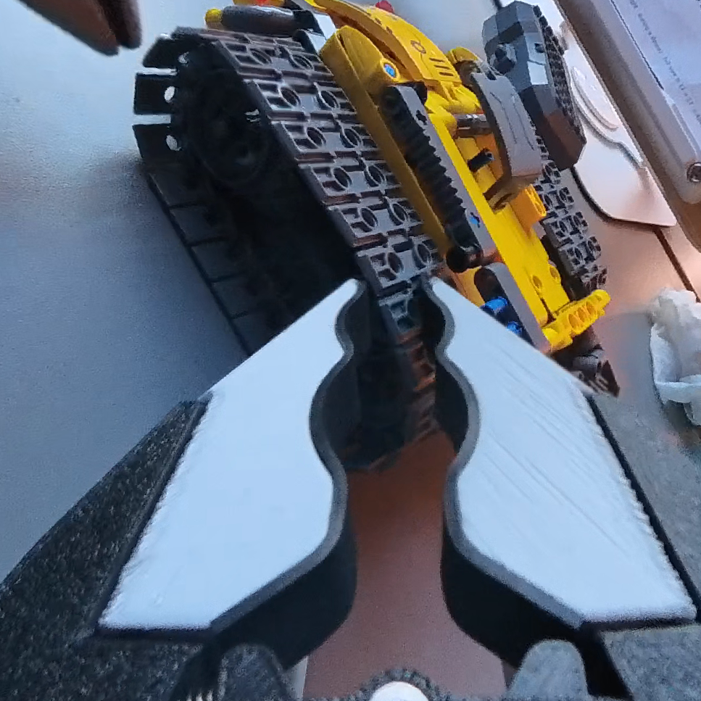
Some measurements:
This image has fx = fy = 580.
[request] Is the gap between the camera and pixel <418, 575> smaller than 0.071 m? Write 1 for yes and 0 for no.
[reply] 0
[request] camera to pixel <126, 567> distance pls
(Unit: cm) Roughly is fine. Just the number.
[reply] 7
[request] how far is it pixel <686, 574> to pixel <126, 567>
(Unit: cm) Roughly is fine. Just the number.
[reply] 7
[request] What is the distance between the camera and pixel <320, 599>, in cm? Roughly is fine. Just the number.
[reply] 7
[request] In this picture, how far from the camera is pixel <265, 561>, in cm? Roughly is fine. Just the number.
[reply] 7
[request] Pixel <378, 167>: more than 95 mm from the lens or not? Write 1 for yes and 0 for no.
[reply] 1
